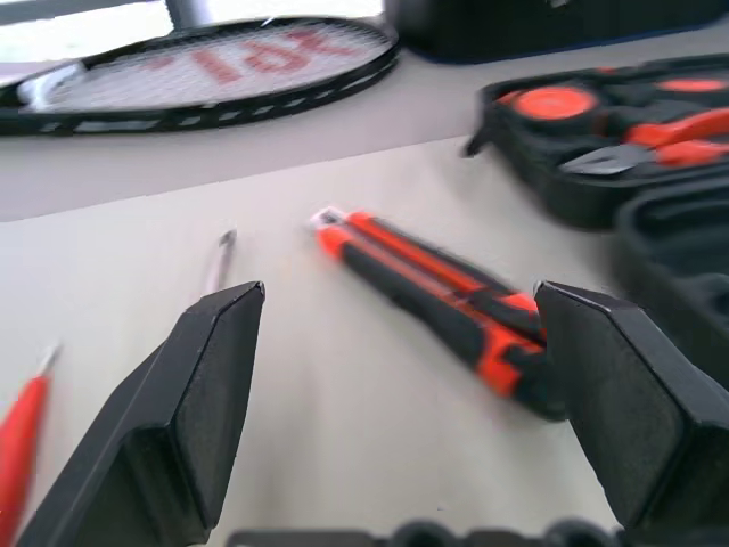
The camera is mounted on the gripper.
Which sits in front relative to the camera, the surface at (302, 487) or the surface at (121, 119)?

surface at (302, 487)

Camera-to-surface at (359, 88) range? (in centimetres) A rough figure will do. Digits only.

38

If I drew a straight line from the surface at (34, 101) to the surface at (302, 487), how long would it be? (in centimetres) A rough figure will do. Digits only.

44

